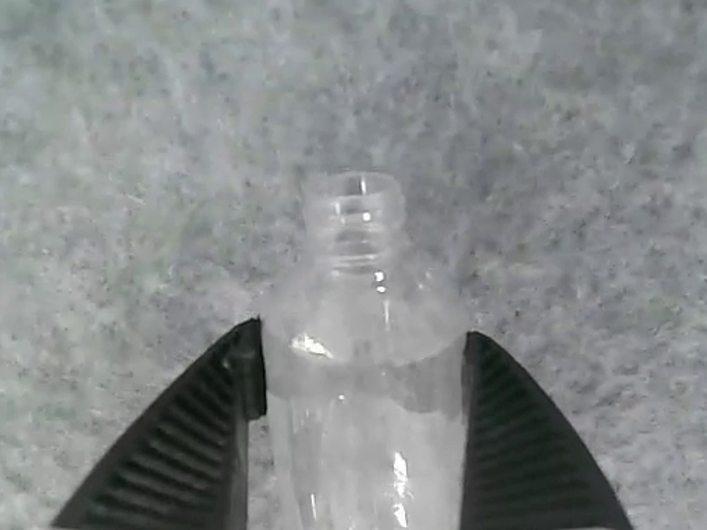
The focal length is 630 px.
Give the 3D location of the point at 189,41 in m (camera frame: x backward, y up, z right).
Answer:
(-0.125, 0.044, -0.032)

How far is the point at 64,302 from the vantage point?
150 millimetres

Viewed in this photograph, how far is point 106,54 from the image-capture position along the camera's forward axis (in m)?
0.127

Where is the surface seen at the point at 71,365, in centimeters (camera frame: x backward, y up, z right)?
(-15.7, -2.4, -6.8)

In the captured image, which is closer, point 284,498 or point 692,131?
point 692,131

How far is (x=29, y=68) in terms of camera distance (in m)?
0.129

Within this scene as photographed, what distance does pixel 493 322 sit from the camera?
0.478 ft

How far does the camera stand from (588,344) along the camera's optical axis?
0.147m

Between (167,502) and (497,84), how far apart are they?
0.095 m

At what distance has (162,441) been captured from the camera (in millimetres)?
96

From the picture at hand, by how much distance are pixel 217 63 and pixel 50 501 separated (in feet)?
0.412

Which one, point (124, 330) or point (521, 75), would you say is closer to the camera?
point (521, 75)

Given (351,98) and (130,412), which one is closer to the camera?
(351,98)

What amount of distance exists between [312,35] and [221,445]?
0.078 m

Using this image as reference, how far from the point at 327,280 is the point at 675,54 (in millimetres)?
83

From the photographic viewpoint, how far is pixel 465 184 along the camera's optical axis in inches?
5.22

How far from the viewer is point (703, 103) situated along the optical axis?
123mm

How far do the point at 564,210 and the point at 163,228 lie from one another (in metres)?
0.088

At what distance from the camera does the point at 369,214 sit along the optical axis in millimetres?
133

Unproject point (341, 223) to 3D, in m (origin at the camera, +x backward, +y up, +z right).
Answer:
(-0.133, 0.009, -0.003)

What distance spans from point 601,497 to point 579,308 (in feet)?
0.210
